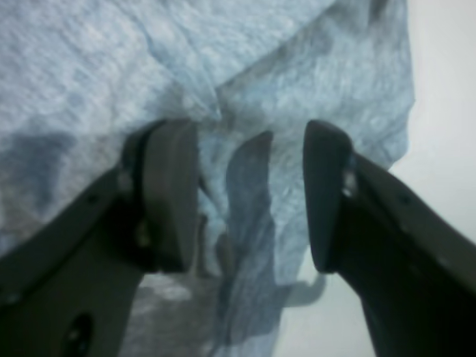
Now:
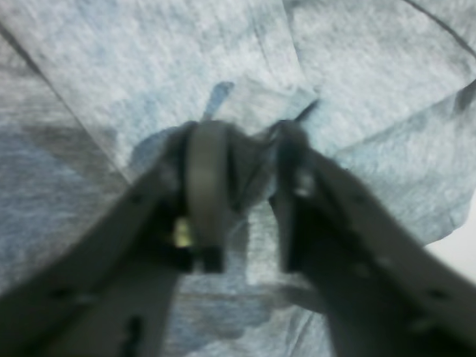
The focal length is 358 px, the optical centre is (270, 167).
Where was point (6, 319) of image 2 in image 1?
on the gripper
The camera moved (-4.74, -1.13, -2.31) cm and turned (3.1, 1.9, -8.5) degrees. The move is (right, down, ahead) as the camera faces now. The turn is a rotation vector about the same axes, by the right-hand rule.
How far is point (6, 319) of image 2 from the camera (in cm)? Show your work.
In image 1: it moves with the camera, so can't triangulate
Depth by eye ≈ 5.0 cm
